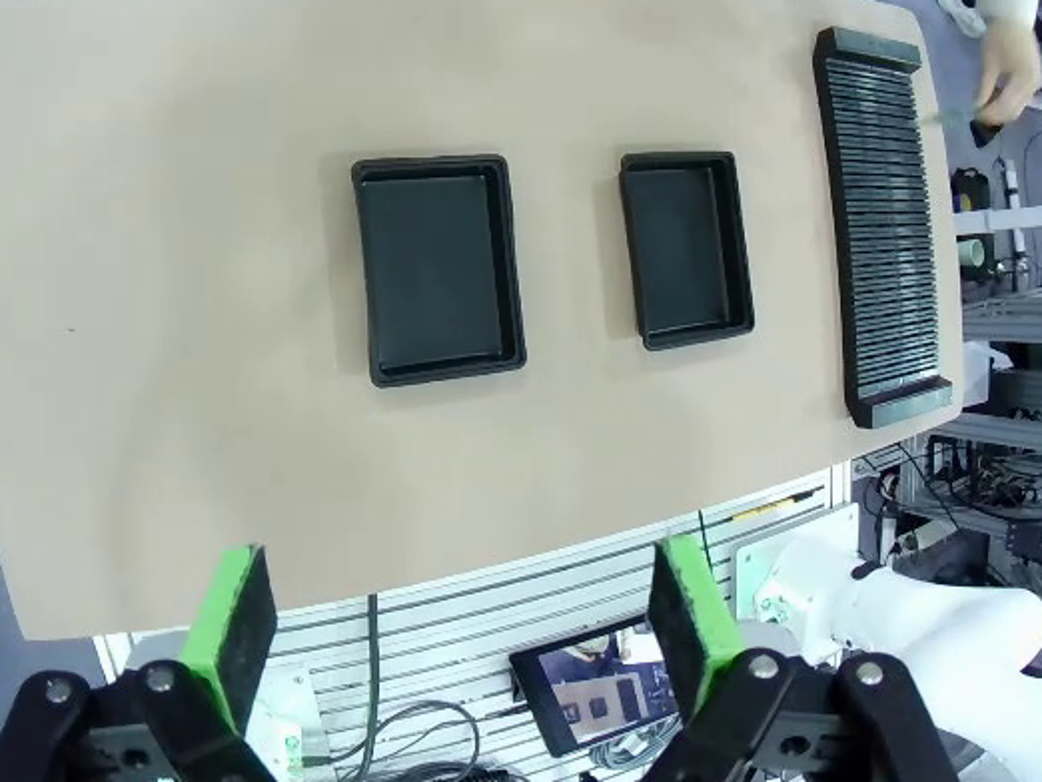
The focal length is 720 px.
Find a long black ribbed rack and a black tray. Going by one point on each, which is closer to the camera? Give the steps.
Long black ribbed rack: at (893, 382), depth ≈ 78.7 cm
Black tray: at (436, 222), depth ≈ 63.1 cm
Comparison: 63.1 < 78.7
Closer: black tray
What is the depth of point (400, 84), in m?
0.617
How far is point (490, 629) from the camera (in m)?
0.815
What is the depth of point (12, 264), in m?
0.525
